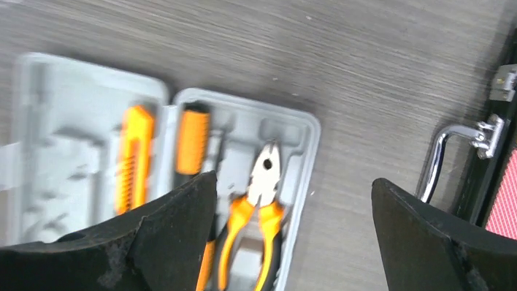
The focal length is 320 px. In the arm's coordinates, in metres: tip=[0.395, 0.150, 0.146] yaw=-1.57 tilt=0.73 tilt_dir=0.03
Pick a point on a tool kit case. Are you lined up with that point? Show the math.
Tool kit case: pixel (55, 167)
Going straight down, the gripper lands at: (299, 143)
Error right in the picture ≈ -0.219 m
Error up in the picture ≈ -0.023 m
Picture right, in the arm's axes = (cos(yaw), sin(yaw)) = (cos(-1.57), sin(-1.57)) = (0.001, -1.000)
Picture up, in the arm's axes = (-sin(yaw), cos(yaw)) = (1.000, 0.001)
Move = error right × picture right + error up × picture up = -0.219 × (0.001, -1.000) + (-0.023) × (1.000, 0.001) = (-0.023, 0.219) m
Target = tip + move = (0.395, 0.150) + (-0.023, 0.219) = (0.372, 0.369) m
Length of the move = √((-0.023)² + 0.219²) = 0.220 m
Lined up (within 0.02 m)? 0.220 ≥ 0.02, so no
